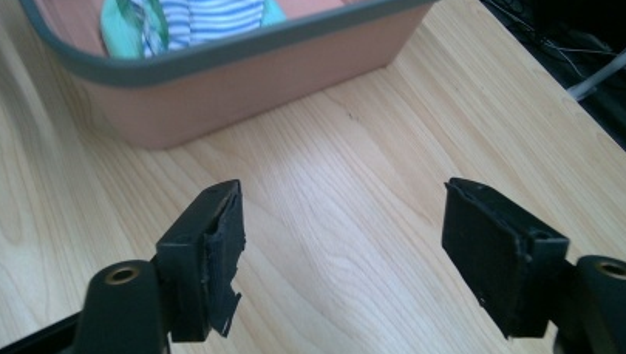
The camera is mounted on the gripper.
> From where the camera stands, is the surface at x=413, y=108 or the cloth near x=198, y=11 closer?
the cloth near x=198, y=11
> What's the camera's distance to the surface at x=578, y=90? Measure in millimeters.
1404 millimeters
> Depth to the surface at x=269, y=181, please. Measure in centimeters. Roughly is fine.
23 centimeters
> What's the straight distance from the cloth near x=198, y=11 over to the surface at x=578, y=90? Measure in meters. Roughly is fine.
1.69 meters
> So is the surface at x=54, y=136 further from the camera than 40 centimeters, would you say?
no
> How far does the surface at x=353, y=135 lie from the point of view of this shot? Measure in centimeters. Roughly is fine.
27 centimeters
